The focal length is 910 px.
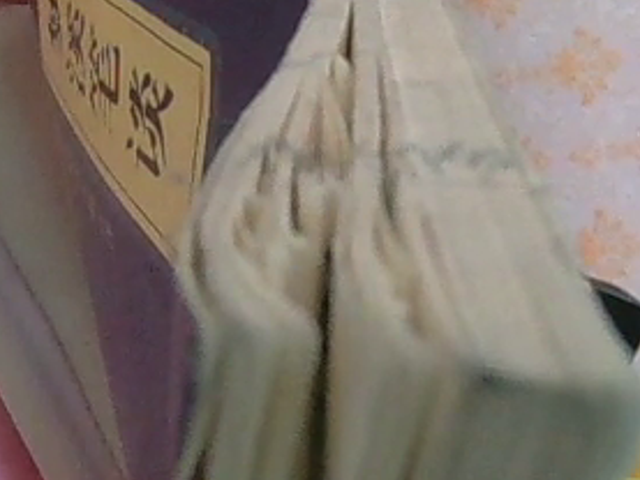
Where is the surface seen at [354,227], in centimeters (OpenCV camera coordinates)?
(0.2, -0.1, 5.7)

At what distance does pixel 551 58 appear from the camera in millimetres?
695

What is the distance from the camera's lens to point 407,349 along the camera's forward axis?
49 millimetres

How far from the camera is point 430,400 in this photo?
1.89 inches

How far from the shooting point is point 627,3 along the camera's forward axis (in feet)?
2.202

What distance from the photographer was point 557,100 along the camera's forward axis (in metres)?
0.690

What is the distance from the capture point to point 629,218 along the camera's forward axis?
661mm

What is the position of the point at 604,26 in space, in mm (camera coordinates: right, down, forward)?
(216, -163, 678)

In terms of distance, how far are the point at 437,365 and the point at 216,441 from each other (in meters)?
0.014

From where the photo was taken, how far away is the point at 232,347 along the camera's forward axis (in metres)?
0.051

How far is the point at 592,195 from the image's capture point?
0.673 metres
